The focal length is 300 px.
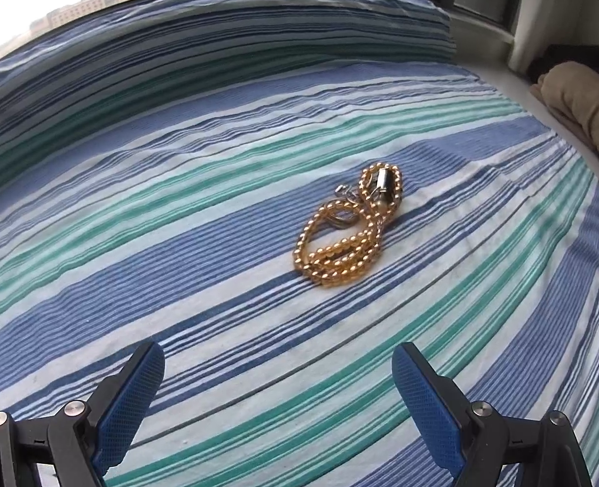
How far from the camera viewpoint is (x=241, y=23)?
325 mm

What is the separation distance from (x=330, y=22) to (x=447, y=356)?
470 mm

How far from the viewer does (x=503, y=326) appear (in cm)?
19.2

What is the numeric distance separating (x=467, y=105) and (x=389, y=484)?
1.682 ft

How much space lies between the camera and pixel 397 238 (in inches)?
9.04

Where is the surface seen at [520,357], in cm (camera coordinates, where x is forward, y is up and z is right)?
(17.7, -8.3, 17.2)

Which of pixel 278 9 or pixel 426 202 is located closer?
pixel 426 202

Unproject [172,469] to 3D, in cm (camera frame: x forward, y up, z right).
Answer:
(12.3, -12.4, -6.8)

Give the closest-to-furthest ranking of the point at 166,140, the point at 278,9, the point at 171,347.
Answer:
the point at 171,347 < the point at 166,140 < the point at 278,9

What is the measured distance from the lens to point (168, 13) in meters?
0.27

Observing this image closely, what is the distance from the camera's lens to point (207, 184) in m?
0.25

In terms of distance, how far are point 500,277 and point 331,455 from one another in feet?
0.64

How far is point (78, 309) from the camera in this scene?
0.560 ft

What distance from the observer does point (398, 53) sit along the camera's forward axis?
482mm

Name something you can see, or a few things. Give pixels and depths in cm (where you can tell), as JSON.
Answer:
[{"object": "necklace", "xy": [346, 230]}, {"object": "striped sheet", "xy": [180, 240], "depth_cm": 21.2}]

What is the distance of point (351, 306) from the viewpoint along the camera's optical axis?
0.19 metres

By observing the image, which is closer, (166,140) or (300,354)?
(300,354)

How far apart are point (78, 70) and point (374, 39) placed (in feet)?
1.51
